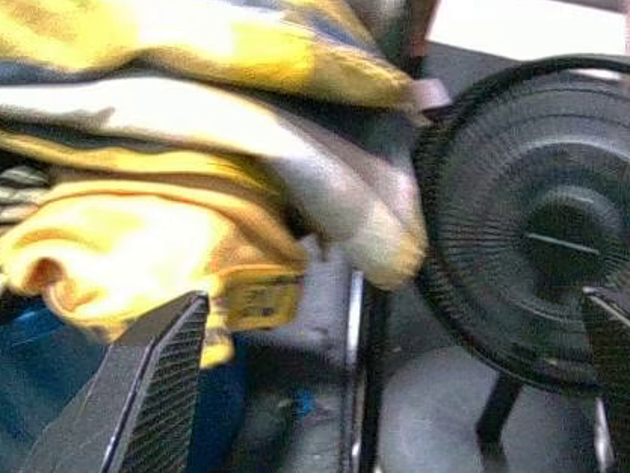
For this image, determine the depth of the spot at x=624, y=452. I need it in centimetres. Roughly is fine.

It's about 10 centimetres away.

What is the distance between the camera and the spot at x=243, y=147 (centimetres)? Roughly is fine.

Somewhere near 24 centimetres.

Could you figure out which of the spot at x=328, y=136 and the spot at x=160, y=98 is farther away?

The spot at x=328, y=136 is deeper.

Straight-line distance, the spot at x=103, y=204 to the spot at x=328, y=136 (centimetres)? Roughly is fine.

About 10 centimetres.

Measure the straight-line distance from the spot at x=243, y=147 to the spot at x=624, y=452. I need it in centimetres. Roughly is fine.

Roughly 18 centimetres in a straight line.

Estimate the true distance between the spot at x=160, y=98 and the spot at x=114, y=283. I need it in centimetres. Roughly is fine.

Somewhere around 7 centimetres.

